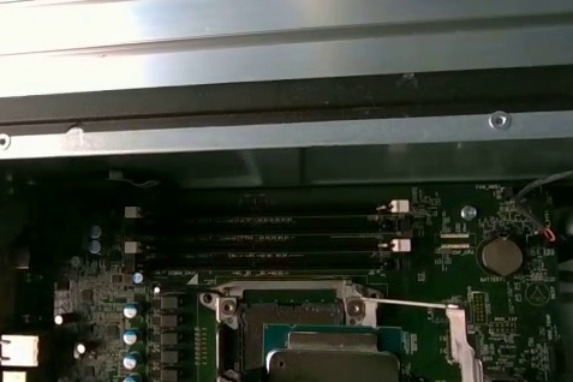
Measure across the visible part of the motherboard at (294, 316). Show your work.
Physical size ≈ 28.6 cm
Edge pixels: (49, 309), (556, 324)
Size in the image = √((556 - 49)² + (324 - 309)²) = 507 px
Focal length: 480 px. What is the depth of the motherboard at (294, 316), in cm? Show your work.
Depth = focal length × physical size / size in the image = 480 × 28.6 / 507 = 27.1 cm
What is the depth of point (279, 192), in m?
0.28
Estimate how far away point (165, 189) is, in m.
0.28
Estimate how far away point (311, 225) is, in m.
0.27
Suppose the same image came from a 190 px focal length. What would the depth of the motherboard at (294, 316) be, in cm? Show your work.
Depth = focal length × physical size / size in the image = 190 × 28.6 / 507 = 10.7 cm
